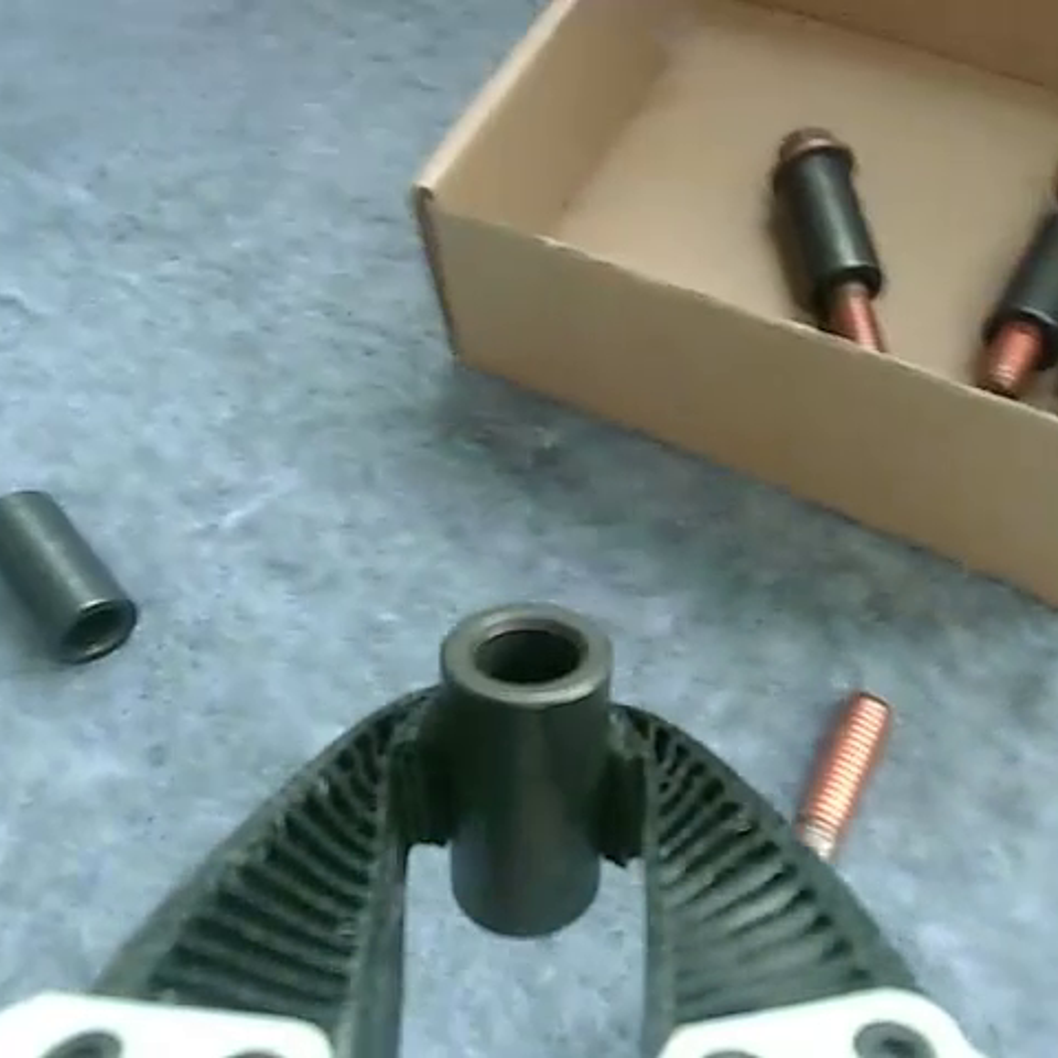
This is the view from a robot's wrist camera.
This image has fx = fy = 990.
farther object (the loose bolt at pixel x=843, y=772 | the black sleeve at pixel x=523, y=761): the loose bolt
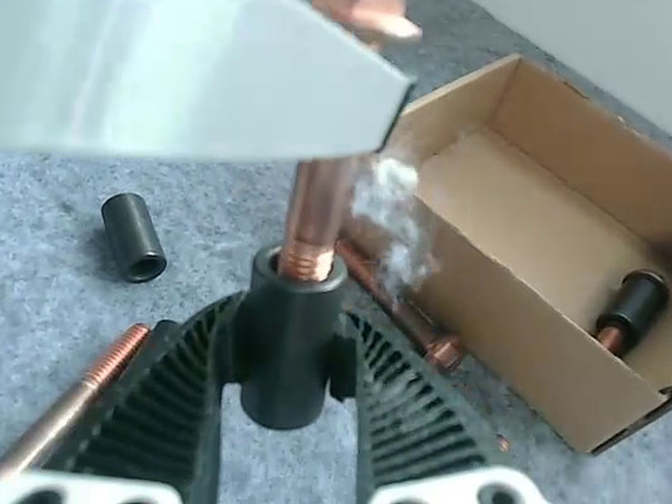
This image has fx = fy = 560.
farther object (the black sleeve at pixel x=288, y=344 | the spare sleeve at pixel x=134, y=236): the spare sleeve
